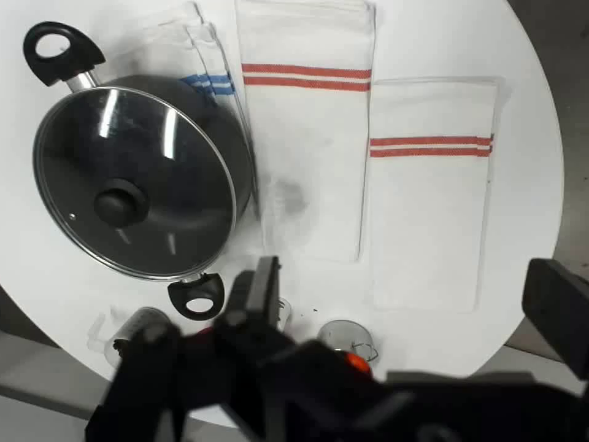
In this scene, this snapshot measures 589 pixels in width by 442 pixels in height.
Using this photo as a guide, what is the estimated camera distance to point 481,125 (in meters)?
0.515

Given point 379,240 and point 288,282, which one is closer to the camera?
point 379,240

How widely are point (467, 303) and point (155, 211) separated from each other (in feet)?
1.452

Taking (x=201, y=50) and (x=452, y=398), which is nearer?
(x=452, y=398)

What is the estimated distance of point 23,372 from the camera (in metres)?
1.405

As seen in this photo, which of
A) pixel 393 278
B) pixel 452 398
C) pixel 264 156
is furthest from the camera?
pixel 393 278

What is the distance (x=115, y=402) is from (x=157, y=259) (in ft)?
1.617

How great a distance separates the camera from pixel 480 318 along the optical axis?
64.8 cm

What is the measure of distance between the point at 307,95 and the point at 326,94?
0.078 feet

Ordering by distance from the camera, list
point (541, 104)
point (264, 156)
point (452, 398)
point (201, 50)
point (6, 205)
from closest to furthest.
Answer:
point (452, 398) < point (541, 104) < point (201, 50) < point (264, 156) < point (6, 205)

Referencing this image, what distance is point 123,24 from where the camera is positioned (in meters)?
0.546

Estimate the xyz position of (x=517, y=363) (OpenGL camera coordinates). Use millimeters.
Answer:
(697, -444, -1373)

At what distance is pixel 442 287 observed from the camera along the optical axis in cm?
63.0

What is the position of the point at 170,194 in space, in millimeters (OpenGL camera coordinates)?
(-139, 30, -513)

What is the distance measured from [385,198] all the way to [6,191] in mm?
573

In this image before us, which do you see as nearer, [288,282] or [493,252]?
[493,252]

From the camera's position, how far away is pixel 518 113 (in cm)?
50.4

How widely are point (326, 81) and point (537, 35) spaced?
84.3cm

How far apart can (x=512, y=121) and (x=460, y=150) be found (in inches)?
2.53

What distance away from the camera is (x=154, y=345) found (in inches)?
4.08

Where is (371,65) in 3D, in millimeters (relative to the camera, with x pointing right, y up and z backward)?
(88, 177, -508)

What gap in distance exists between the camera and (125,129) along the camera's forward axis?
49.1cm

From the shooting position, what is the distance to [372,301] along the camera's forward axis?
0.668m
